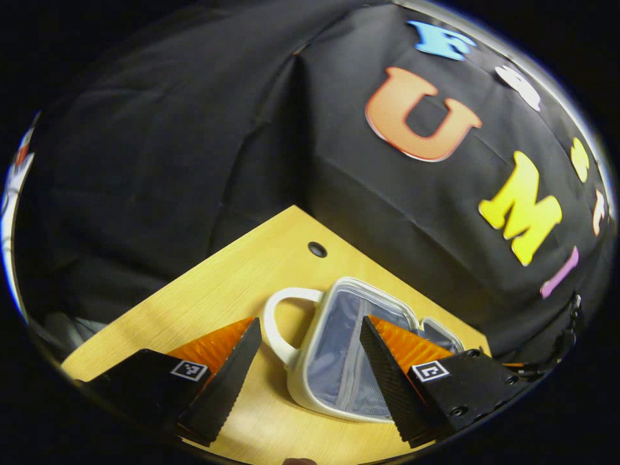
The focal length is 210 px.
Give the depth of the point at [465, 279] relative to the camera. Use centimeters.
49.7 centimeters.
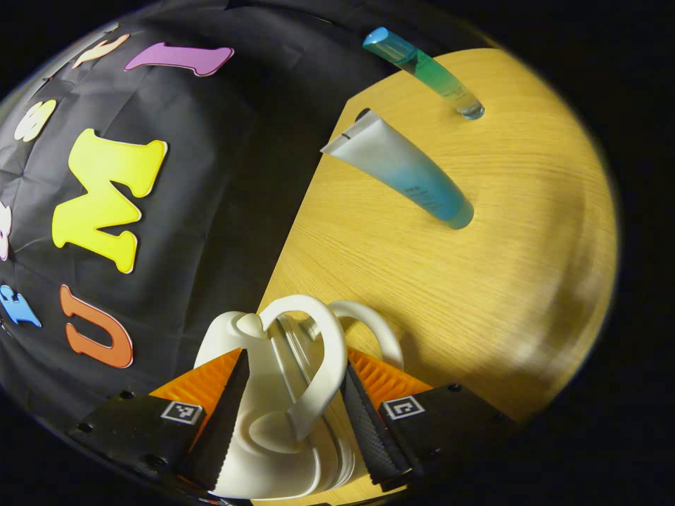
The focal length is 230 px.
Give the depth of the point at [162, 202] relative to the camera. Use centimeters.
33.2 centimeters.
